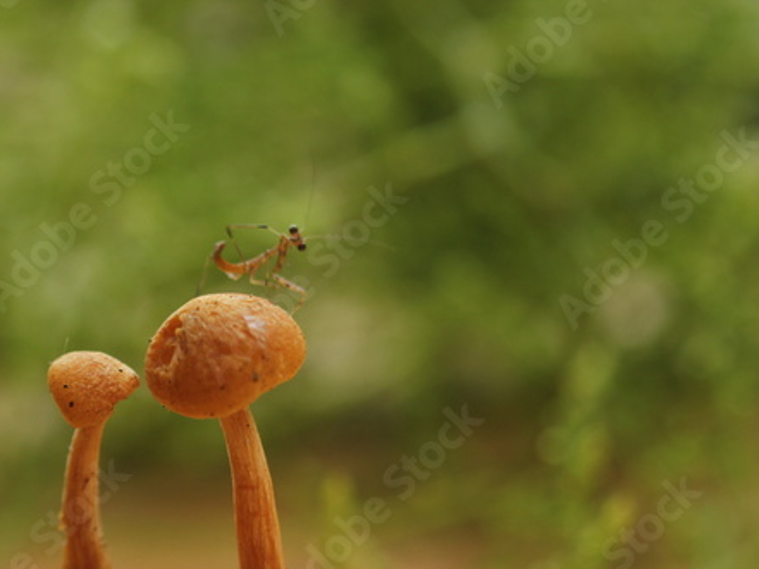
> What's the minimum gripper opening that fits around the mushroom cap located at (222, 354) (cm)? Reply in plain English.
A gripper closing on the mushroom cap located at (222, 354) needs an opening of about 1.3 centimetres.
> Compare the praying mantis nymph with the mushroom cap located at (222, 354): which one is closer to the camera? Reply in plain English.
Comparing the praying mantis nymph and the mushroom cap located at (222, 354), the smaller distance from the camera belongs to the mushroom cap.
